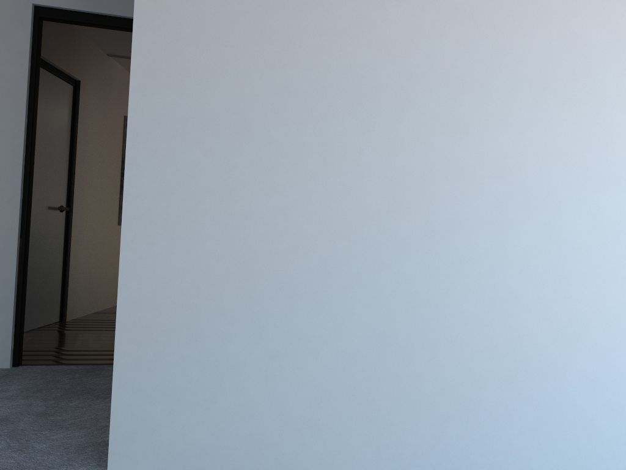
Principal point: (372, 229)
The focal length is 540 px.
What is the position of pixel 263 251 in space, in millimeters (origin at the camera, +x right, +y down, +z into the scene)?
(-378, 75, 1874)

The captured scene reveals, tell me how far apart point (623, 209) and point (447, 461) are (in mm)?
1120

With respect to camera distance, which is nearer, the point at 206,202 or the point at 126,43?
the point at 206,202

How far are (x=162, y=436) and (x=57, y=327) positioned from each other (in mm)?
3129

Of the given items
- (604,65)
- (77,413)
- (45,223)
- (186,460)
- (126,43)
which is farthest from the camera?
(126,43)

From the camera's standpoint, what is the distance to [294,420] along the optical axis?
187 cm

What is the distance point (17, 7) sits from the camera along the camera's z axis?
3.08 metres

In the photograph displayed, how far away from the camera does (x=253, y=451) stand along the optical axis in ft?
6.10

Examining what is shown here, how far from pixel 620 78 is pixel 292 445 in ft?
5.85

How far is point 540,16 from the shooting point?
1.98 m

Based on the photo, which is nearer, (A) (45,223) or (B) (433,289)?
(B) (433,289)

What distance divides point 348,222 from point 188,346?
695 millimetres

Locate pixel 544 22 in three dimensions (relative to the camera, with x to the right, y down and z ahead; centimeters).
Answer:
(63, -76, 198)

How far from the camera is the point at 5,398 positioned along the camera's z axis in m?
2.53

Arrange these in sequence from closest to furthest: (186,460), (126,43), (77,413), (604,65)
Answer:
(186,460)
(604,65)
(77,413)
(126,43)

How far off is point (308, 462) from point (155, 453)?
0.52 meters

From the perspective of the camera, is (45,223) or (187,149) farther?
(45,223)

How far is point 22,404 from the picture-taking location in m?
2.46

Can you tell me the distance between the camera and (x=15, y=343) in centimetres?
309

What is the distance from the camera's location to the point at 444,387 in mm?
1922

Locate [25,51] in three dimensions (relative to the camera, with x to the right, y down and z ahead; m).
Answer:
(-1.99, -1.02, 3.09)

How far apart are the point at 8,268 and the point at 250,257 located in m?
2.03

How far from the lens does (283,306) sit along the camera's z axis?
1877 mm
